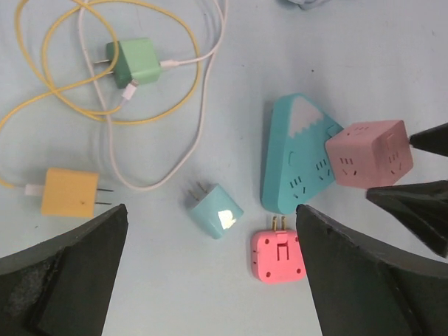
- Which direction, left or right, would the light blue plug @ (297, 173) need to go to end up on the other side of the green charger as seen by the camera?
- Left
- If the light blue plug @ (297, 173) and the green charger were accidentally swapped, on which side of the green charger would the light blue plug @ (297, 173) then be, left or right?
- Left
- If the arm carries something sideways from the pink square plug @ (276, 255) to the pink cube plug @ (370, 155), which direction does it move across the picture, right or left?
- Right
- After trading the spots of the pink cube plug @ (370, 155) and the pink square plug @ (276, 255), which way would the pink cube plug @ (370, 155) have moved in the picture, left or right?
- Left
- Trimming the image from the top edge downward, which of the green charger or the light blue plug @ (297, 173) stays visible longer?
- The light blue plug
